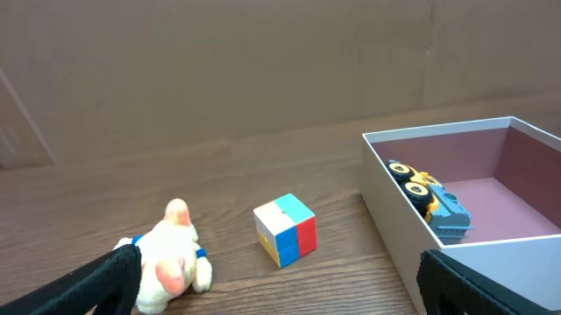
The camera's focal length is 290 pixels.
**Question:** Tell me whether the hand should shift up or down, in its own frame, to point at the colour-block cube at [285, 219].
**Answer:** down

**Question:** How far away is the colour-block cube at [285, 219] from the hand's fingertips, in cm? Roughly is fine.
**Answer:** 20 centimetres

